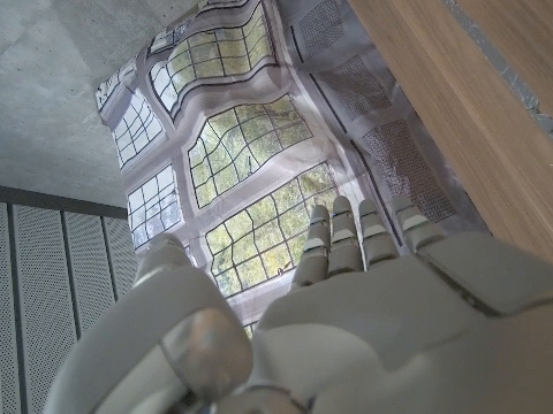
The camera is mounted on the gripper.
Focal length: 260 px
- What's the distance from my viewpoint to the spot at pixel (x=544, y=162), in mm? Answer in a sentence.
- From where the picture was taken, the spot at pixel (x=544, y=162) is about 241 millimeters away.
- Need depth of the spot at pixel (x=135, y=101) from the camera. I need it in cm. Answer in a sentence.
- The camera is separated from the spot at pixel (x=135, y=101) by 85.0 centimeters.
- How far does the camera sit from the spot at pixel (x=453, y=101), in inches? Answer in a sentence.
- The camera is separated from the spot at pixel (x=453, y=101) by 14.2 inches.
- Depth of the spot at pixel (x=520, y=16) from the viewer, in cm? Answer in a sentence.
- Relative to the camera, the spot at pixel (x=520, y=16) sits at a depth of 20.1 centimeters.
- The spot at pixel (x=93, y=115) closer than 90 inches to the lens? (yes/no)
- Yes.
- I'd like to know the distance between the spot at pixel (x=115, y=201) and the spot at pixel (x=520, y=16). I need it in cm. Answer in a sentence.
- The actual distance between the spot at pixel (x=115, y=201) and the spot at pixel (x=520, y=16) is close to 187.3 centimeters.
